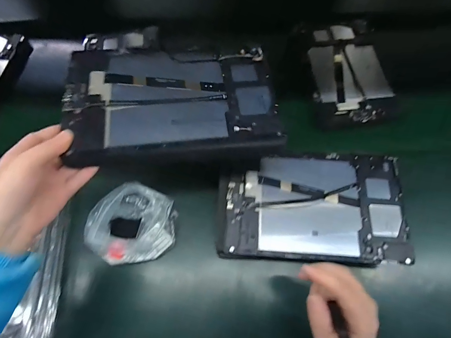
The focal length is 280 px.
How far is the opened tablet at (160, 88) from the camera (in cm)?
33.3
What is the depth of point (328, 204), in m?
0.378
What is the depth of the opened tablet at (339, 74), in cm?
52.2
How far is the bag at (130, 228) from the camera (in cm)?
39.4
